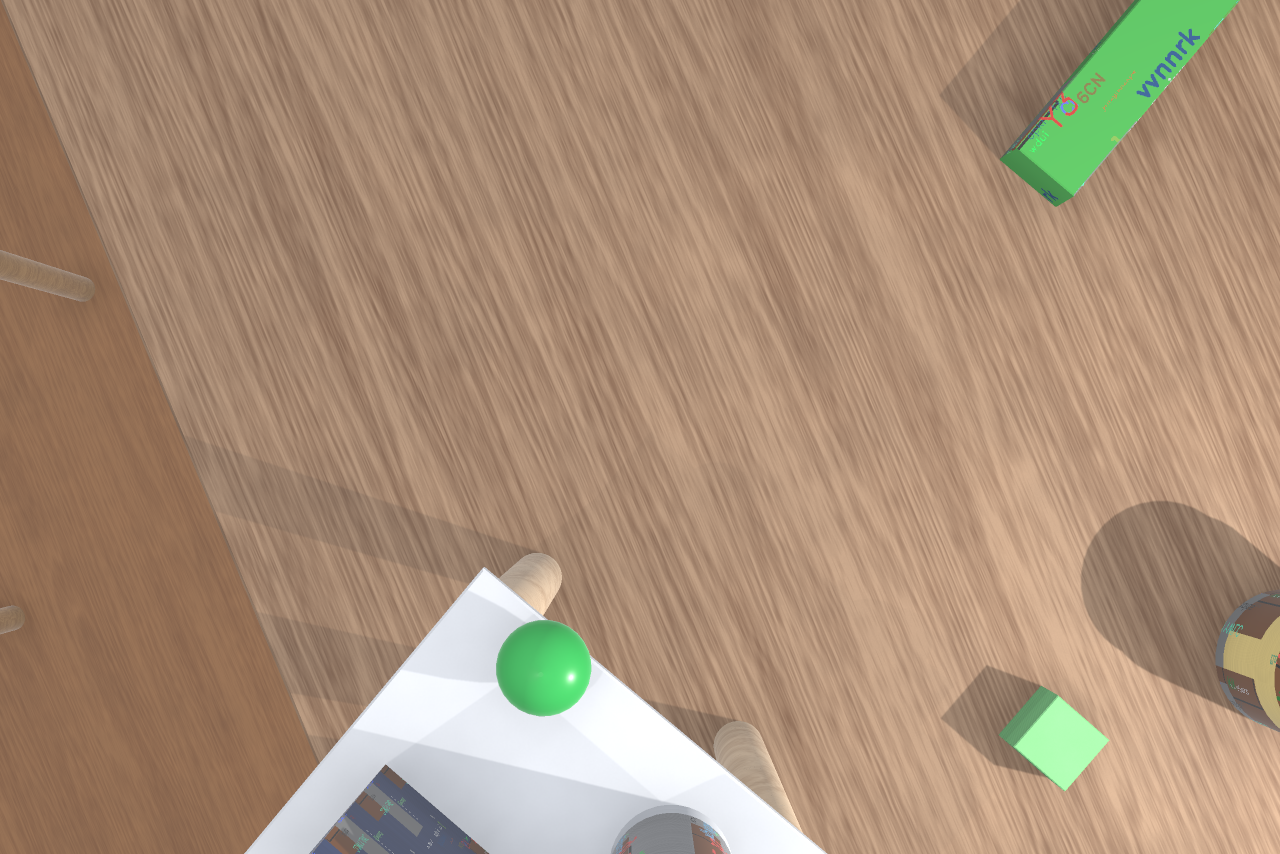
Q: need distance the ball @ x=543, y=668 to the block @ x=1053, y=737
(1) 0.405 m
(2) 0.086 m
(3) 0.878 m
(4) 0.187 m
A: (1)
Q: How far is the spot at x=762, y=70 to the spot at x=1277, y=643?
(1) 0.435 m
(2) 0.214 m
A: (1)
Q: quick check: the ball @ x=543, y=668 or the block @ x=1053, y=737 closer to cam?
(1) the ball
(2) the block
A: (1)
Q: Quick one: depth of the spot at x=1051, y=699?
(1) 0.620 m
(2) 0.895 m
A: (2)
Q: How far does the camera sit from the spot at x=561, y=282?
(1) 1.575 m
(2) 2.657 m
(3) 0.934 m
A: (3)
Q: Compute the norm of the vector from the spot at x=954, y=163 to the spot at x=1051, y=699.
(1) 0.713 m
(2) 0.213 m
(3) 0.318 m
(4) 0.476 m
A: (3)
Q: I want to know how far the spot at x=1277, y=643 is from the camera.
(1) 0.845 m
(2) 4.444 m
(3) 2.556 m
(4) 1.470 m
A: (1)
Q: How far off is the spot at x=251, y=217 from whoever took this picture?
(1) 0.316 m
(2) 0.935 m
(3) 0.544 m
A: (2)
